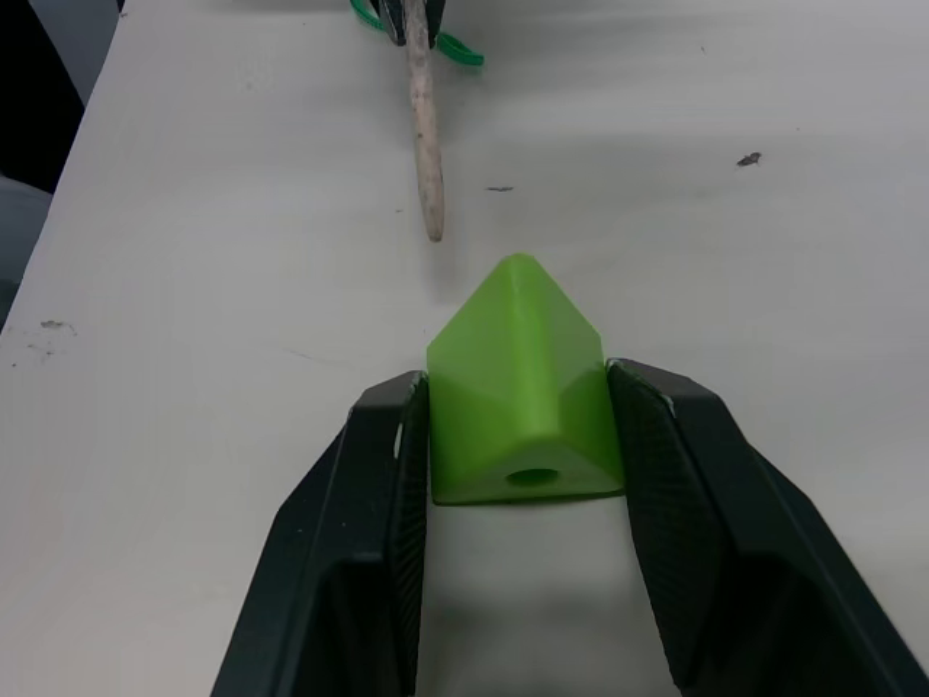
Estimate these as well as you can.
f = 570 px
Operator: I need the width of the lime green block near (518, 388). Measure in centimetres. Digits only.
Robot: 2.9
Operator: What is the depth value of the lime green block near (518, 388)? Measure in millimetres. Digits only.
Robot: 78
